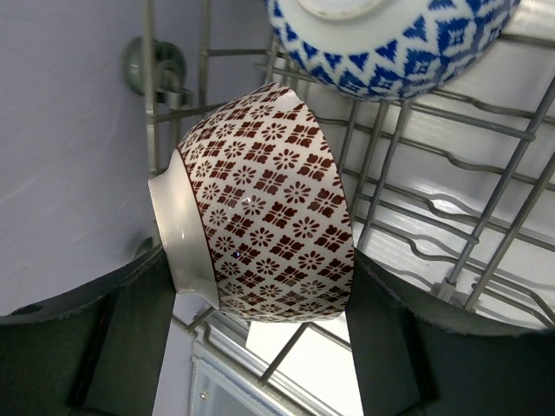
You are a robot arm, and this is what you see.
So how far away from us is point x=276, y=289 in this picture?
Point x=276, y=289 sits about 11.7cm away.

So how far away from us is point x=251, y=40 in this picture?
Point x=251, y=40 sits about 20.4cm away.

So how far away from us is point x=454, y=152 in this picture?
Point x=454, y=152 sits about 17.9cm away.

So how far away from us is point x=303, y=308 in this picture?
Point x=303, y=308 sits about 12.3cm away.

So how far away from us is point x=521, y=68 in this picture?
Point x=521, y=68 sits about 15.1cm away.

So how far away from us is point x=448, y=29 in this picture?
Point x=448, y=29 sits about 12.3cm away.

